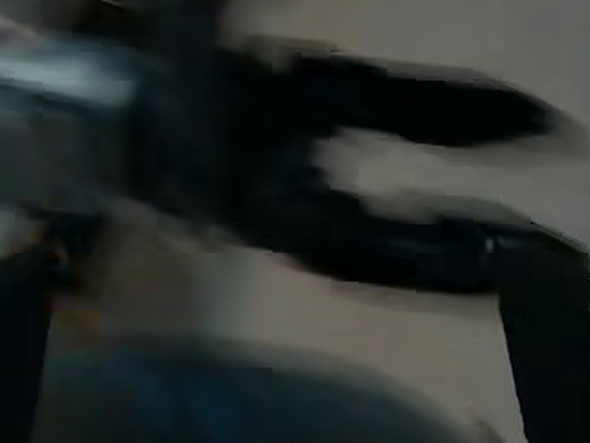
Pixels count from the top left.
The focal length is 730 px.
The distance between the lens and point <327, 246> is 22.0 centimeters.
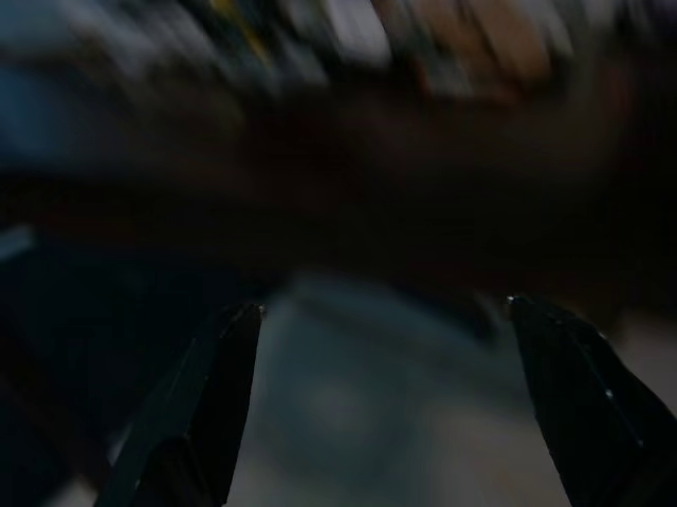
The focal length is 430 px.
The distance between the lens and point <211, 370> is 7.5 centimeters.
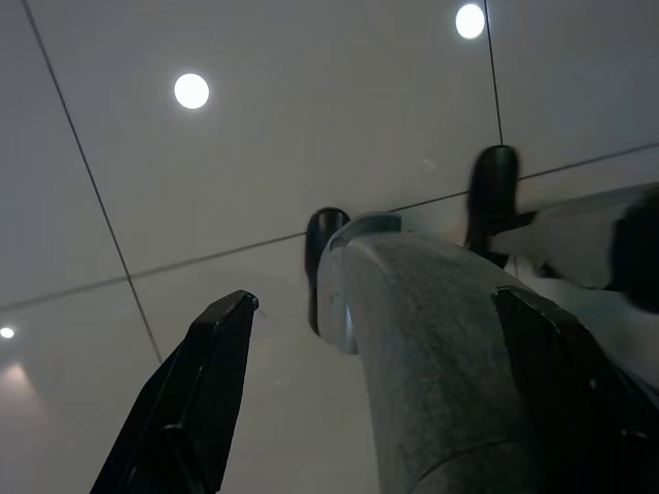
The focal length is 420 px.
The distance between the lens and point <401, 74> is 56.0 centimeters.
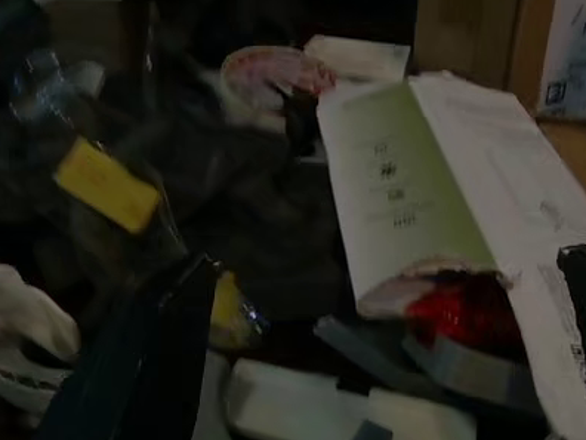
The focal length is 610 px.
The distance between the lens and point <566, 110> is 33.6 centimeters.
